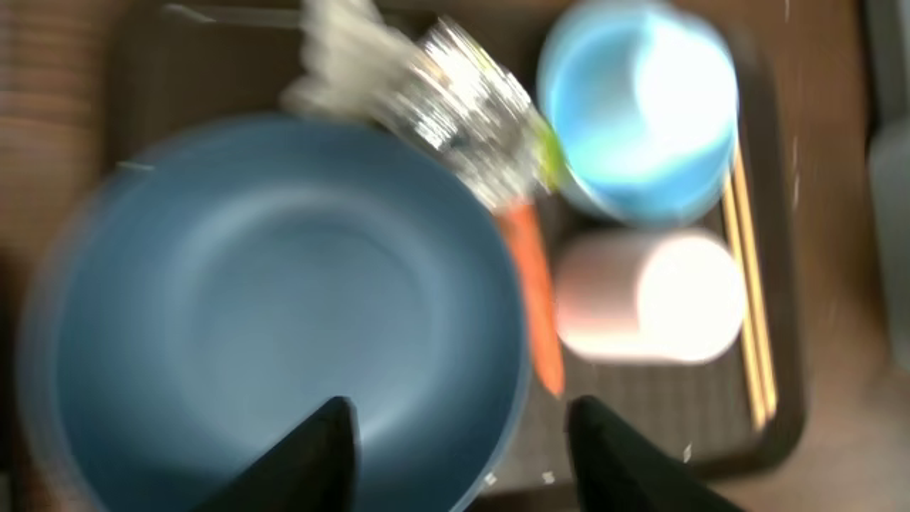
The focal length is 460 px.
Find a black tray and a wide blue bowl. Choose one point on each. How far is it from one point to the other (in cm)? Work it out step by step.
Black tray: pixel (204, 64), depth ≈ 24.1 cm
Wide blue bowl: pixel (279, 276), depth ≈ 23.9 cm
Gap in the image plane ≈ 11.9 cm
Depth gap = 24.1 − 23.9 = 0.2 cm
Straight-line distance = √(gap in the image plane² + depth gap²) = √(11.9² + 0.2²) = 11.9 cm
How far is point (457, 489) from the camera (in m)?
0.21
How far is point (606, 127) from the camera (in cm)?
23.1
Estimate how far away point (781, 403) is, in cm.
31.2
